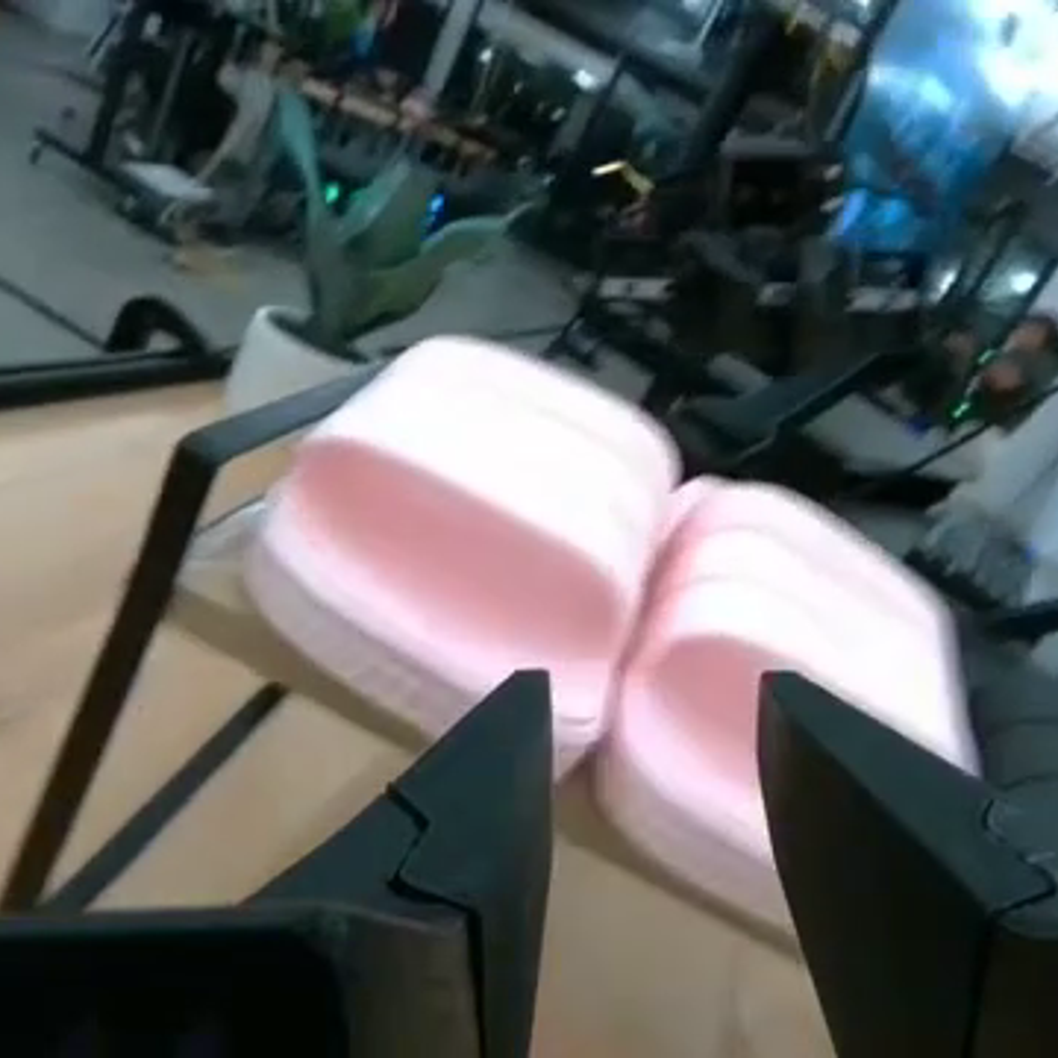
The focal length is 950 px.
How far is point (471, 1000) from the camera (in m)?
0.059
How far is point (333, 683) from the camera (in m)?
0.236
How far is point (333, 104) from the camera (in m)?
5.054
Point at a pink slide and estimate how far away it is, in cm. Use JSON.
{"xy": [465, 504], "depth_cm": 23.2}
